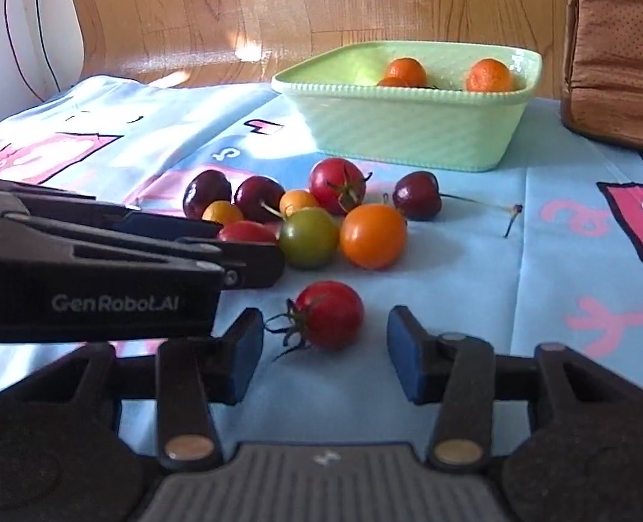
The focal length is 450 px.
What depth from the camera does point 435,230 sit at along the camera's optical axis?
21.8cm

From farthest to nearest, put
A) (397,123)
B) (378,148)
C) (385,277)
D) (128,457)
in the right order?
1. (378,148)
2. (397,123)
3. (385,277)
4. (128,457)

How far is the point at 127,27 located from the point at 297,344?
23.95 inches

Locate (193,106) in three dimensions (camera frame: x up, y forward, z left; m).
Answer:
(0.160, 0.446, 0.136)

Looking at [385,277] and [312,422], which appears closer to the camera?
[312,422]

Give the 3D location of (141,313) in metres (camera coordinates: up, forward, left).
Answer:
(-0.013, 0.100, 0.042)

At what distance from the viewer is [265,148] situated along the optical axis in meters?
0.325

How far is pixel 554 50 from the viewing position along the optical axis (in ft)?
1.239

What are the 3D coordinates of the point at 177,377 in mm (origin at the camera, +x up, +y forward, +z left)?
(-22, 79, 26)

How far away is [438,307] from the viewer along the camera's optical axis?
0.178 metres

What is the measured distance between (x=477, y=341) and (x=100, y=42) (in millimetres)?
730

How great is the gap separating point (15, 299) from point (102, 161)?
31.6 centimetres

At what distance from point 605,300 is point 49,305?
192 mm

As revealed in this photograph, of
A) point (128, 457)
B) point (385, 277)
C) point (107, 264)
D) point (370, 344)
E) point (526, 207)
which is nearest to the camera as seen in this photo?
point (128, 457)

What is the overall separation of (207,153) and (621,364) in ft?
0.964

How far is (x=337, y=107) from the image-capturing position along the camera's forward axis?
0.266 metres

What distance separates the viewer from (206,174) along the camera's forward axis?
0.243m

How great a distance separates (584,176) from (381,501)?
0.848 feet

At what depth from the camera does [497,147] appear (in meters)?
0.248

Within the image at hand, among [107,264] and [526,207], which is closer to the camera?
[107,264]

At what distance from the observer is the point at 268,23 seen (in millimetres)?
485

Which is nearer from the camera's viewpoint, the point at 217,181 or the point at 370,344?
the point at 370,344

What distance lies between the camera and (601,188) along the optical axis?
0.755ft
